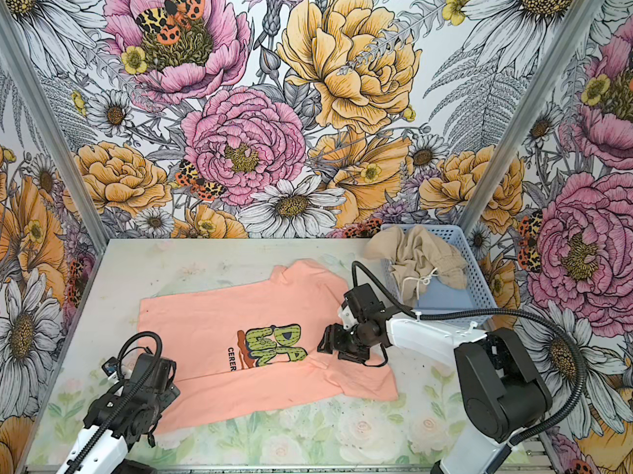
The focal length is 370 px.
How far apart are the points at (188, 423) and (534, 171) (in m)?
1.050
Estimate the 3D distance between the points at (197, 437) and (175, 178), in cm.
70.5
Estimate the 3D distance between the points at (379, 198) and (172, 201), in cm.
64.7
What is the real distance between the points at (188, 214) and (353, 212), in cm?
52.9
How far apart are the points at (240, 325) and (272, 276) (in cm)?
19.7
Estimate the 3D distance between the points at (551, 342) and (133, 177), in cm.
116.9
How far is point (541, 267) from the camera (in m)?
0.904
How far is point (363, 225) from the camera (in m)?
1.244
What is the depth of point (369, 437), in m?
0.843
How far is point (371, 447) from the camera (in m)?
0.831
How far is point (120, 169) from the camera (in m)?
1.070
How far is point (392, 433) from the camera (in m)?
0.857
